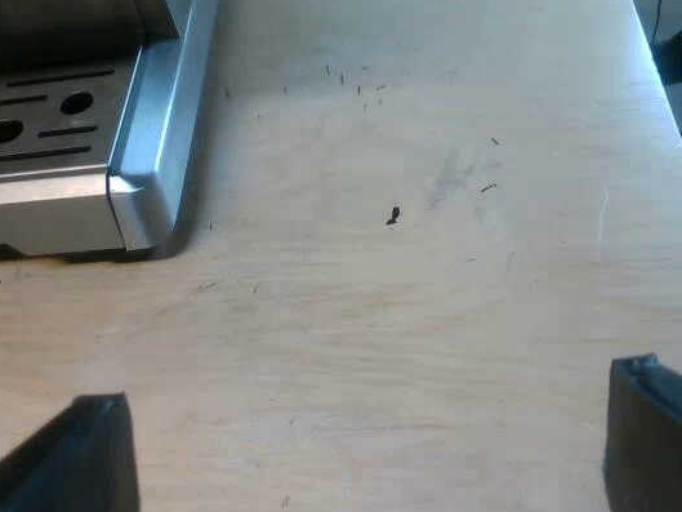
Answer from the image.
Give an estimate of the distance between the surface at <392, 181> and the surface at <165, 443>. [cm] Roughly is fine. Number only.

19

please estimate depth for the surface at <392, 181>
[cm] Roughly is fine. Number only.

45

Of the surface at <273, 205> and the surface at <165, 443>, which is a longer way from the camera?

surface at <273, 205>

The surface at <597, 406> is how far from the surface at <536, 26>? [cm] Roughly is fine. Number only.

28

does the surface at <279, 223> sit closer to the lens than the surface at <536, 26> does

yep

